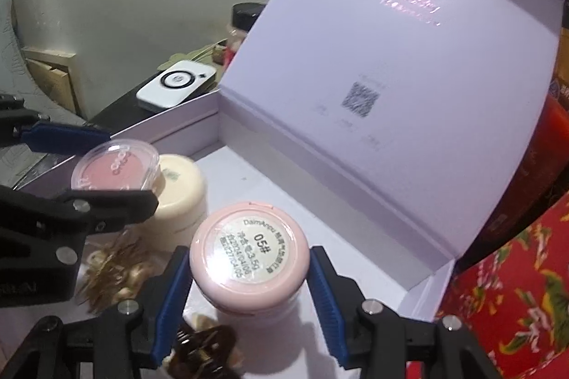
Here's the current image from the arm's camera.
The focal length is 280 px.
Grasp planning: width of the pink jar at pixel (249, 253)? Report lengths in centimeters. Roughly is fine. roughly 5 centimeters
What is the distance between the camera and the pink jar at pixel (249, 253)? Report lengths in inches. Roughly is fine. roughly 4 inches
